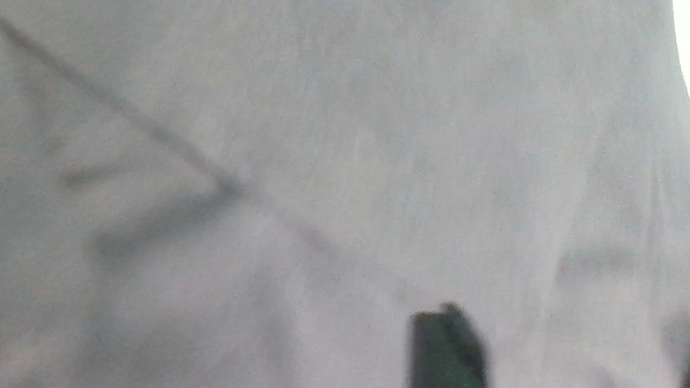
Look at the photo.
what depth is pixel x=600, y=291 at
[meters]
Somewhere near 0.296 m.
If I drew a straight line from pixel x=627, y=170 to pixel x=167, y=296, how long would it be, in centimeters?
Around 19.1 cm.
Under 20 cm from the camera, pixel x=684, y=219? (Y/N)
N
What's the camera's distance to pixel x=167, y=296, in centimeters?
The depth is 23.0 cm.
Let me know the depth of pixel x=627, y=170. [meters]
It's 0.304 m away.
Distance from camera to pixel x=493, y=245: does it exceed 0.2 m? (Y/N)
Y
